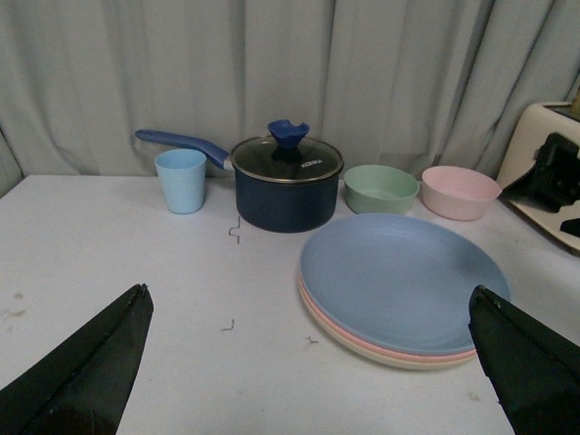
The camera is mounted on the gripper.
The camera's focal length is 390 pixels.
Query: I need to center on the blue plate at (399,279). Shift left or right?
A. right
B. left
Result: A. right
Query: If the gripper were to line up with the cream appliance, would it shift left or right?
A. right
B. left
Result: A. right
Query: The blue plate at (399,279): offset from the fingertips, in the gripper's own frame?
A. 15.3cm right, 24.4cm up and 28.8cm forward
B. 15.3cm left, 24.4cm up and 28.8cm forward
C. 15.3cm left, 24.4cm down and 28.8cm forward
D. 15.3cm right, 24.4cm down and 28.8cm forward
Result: D. 15.3cm right, 24.4cm down and 28.8cm forward
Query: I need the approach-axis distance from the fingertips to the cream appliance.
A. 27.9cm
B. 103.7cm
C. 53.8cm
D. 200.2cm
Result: A. 27.9cm
